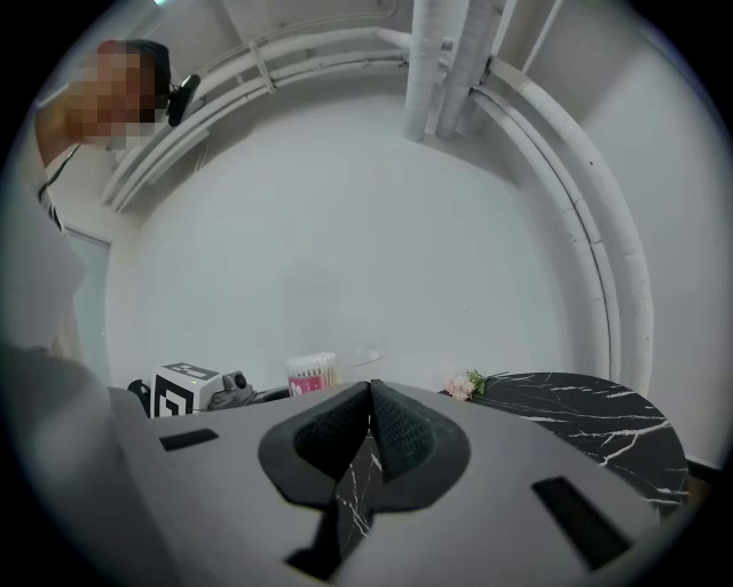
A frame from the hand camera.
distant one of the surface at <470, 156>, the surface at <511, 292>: the surface at <470, 156>
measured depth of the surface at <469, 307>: 70 centimeters
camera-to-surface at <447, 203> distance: 76 centimeters
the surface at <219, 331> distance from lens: 73 centimeters
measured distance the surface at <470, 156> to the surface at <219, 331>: 174 centimeters
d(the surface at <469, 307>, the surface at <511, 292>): 25 centimeters
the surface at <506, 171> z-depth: 77 centimeters
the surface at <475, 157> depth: 80 centimeters
